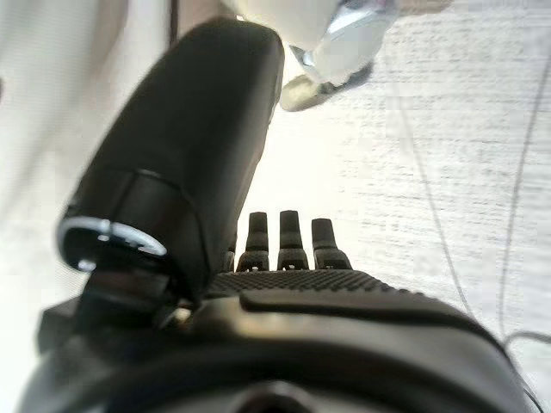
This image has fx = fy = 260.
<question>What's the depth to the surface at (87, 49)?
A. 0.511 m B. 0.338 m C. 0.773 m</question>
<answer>B</answer>
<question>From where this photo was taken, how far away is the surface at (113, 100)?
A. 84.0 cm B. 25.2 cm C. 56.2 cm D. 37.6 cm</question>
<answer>D</answer>
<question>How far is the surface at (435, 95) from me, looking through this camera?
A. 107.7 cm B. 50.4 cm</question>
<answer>B</answer>
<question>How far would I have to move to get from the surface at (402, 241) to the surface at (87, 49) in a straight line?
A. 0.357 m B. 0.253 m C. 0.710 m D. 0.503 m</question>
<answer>C</answer>
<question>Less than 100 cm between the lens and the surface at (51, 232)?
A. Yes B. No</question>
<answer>A</answer>
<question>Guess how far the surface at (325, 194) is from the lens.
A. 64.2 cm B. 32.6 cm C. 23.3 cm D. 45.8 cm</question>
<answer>A</answer>
